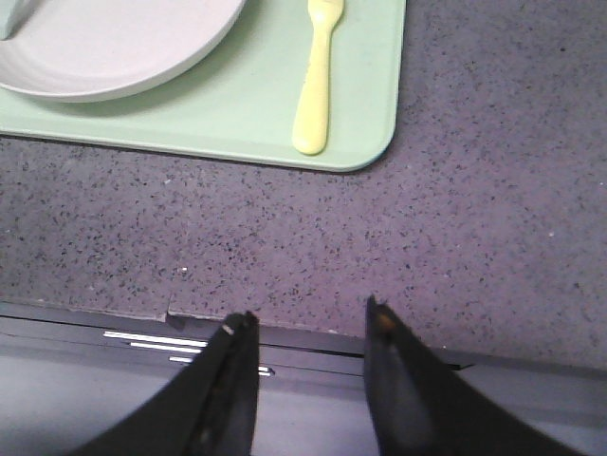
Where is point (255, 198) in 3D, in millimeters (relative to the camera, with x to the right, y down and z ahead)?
(-29, -12, 296)

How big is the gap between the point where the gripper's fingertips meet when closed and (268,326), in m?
0.155

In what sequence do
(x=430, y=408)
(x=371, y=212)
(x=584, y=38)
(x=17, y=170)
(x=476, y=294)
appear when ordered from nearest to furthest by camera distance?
(x=430, y=408) → (x=476, y=294) → (x=371, y=212) → (x=17, y=170) → (x=584, y=38)

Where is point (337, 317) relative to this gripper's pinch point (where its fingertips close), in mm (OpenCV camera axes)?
(18, 25, 149)

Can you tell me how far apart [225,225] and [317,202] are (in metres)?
0.059

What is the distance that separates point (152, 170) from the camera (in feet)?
1.008

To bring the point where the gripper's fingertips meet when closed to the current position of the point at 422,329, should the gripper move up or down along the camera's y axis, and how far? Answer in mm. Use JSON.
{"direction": "down", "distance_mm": 30}

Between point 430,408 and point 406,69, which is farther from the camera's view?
point 406,69

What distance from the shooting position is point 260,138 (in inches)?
12.26

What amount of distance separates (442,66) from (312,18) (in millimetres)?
101

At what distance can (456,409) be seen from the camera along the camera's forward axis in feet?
0.232

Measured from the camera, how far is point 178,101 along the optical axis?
0.325 meters

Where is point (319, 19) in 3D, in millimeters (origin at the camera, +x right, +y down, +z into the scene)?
(14, -145, 345)

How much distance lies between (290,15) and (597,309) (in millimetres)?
280

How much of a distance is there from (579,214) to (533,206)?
0.085ft

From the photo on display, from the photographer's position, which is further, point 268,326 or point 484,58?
point 484,58

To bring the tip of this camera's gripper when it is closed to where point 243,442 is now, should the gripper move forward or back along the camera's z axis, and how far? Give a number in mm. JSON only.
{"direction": "back", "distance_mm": 28}

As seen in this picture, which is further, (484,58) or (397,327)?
(484,58)

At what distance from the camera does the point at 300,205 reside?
293 millimetres

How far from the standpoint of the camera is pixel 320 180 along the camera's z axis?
0.982ft

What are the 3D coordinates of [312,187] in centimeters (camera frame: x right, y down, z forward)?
(0.8, -1.9, 29.7)

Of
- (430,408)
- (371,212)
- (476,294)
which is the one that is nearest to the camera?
(430,408)

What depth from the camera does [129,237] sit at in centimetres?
28.9

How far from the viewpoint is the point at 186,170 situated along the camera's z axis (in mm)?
306

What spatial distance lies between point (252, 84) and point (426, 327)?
19.8 cm

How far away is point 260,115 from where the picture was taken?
0.318 metres

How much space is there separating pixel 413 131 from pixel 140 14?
8.75 inches
